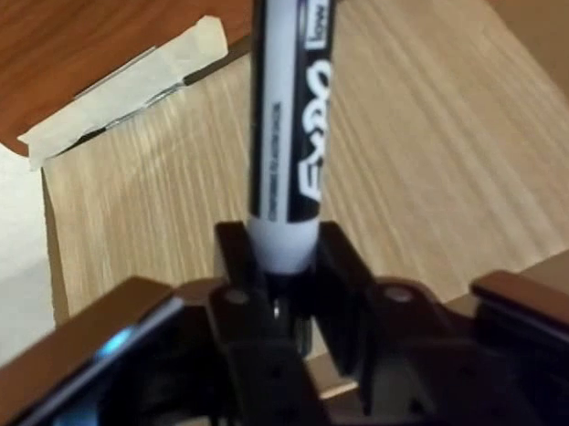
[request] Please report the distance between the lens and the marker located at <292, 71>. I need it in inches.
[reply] ~5.3 in
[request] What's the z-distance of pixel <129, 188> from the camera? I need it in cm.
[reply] ~31.4 cm
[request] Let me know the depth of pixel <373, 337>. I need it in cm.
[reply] ~12.0 cm
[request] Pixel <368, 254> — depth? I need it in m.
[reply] ~0.252 m
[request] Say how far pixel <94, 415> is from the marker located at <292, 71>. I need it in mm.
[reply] ~75 mm
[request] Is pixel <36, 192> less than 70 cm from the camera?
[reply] no
